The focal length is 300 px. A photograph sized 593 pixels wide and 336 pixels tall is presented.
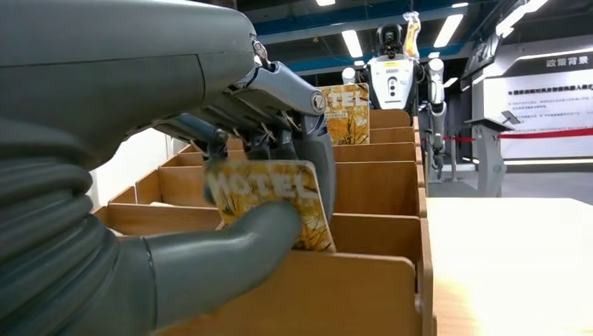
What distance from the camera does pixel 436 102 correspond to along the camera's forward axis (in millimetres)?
1935

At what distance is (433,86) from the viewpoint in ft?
6.390

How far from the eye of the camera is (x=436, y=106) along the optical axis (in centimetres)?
193.9
